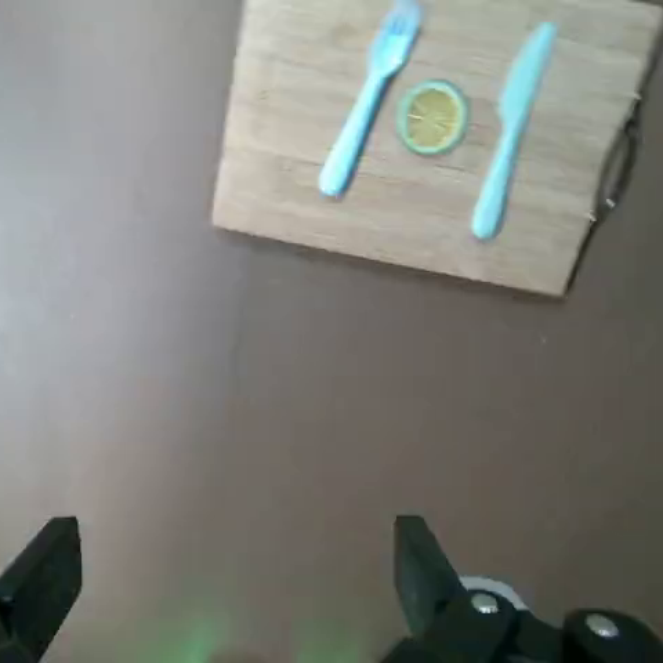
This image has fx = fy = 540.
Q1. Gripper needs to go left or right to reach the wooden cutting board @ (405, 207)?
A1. Horizontally, the wooden cutting board @ (405, 207) is offset from the gripper to the right.

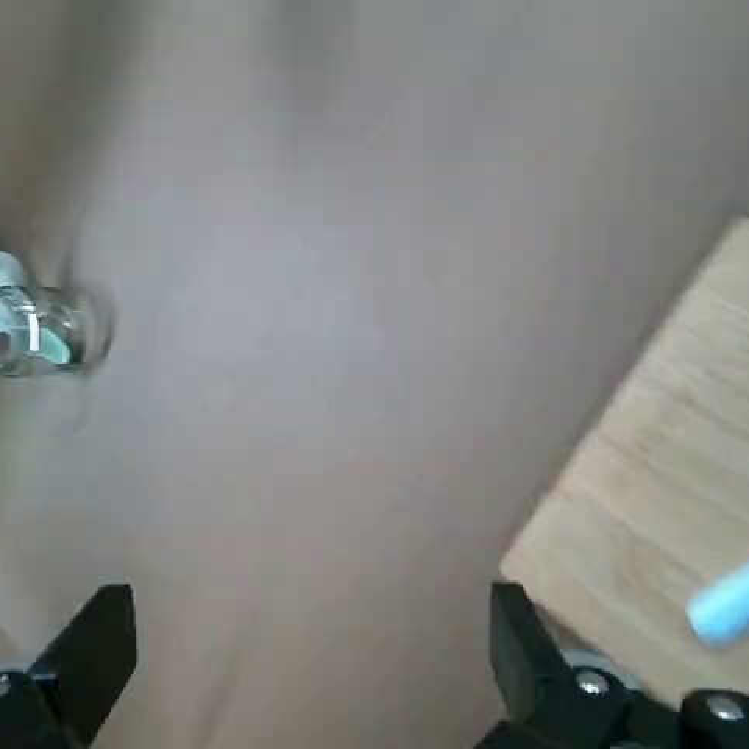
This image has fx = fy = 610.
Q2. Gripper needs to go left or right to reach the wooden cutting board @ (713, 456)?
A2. Horizontally, the wooden cutting board @ (713, 456) is offset from the gripper to the right.

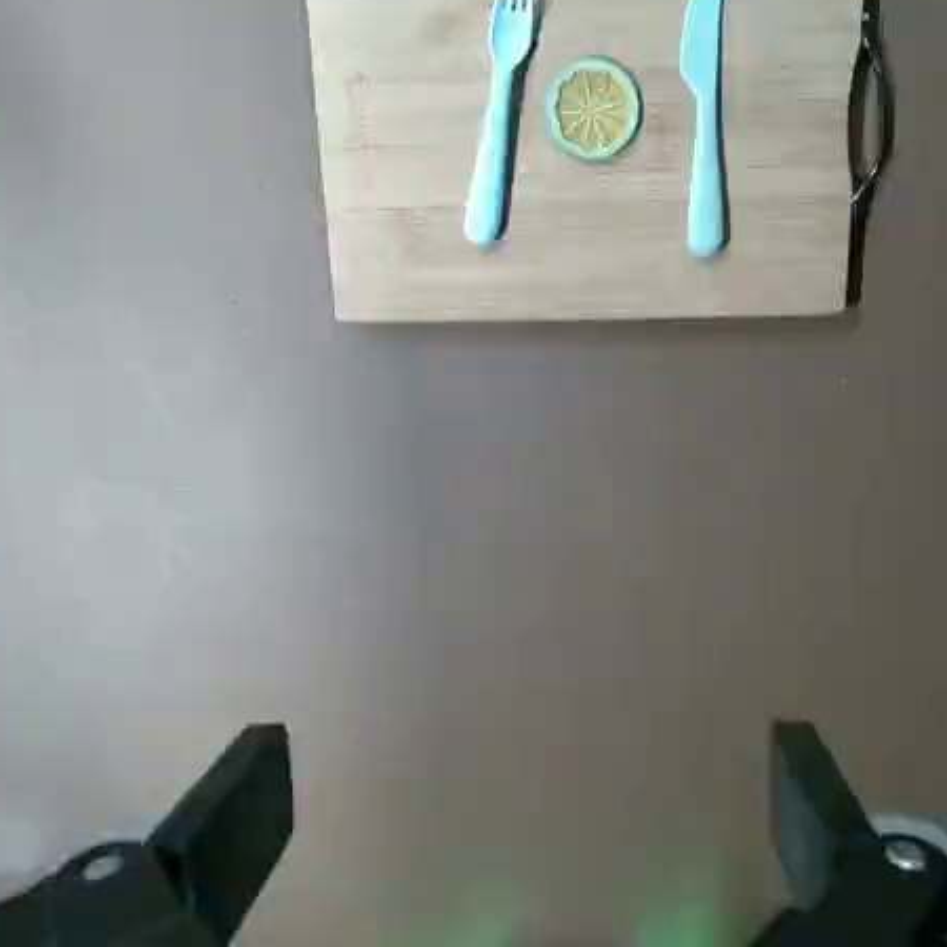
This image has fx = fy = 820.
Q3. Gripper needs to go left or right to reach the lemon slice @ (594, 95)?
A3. Horizontally, the lemon slice @ (594, 95) is offset from the gripper to the right.

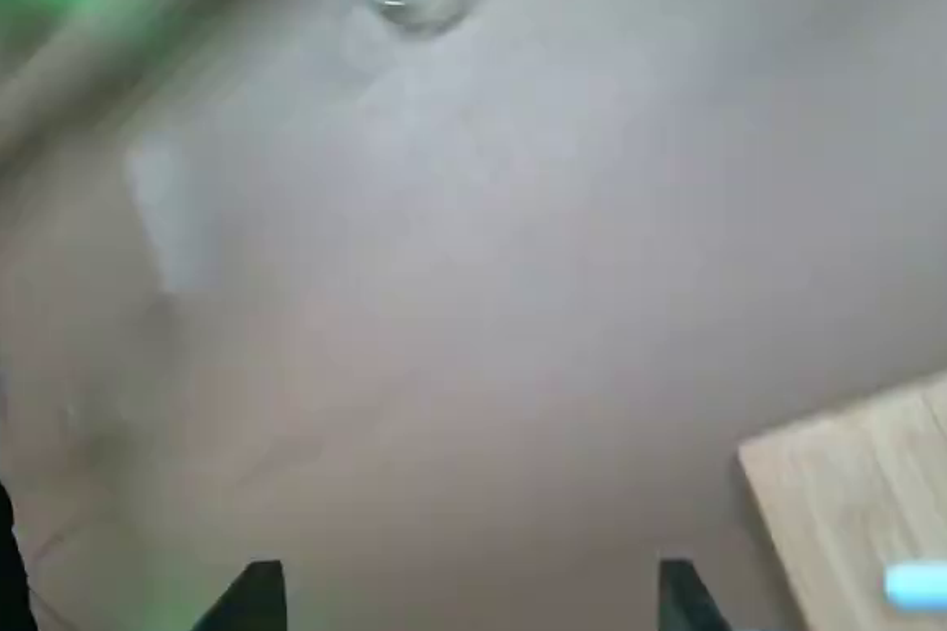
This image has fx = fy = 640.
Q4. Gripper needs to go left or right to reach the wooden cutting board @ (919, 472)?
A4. Horizontally, the wooden cutting board @ (919, 472) is offset from the gripper to the right.

